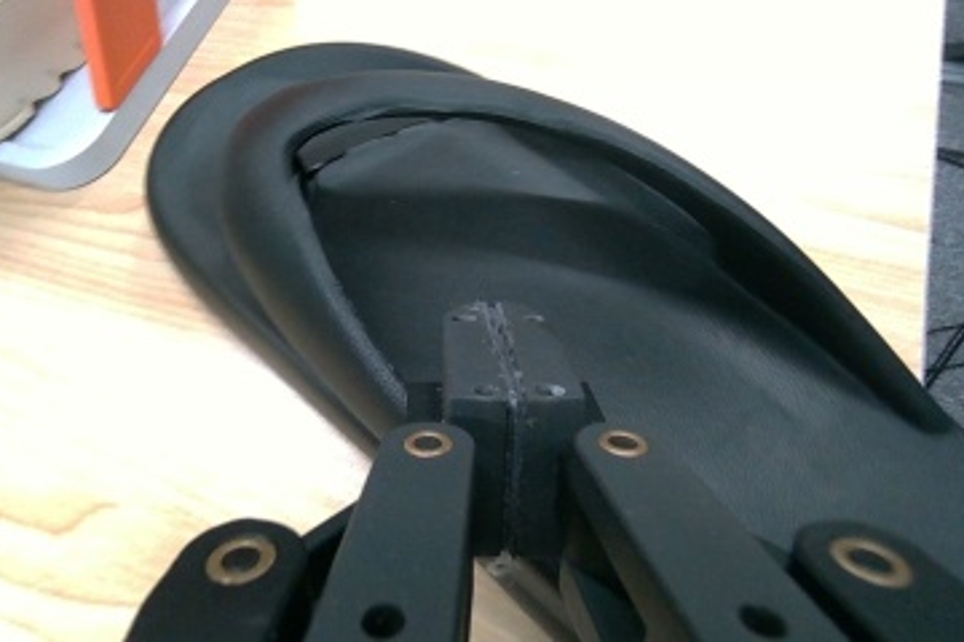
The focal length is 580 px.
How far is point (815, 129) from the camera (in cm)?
18.7
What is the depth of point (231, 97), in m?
0.211
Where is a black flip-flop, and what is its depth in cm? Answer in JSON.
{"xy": [384, 191], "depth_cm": 19.0}
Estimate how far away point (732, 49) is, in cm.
20.7
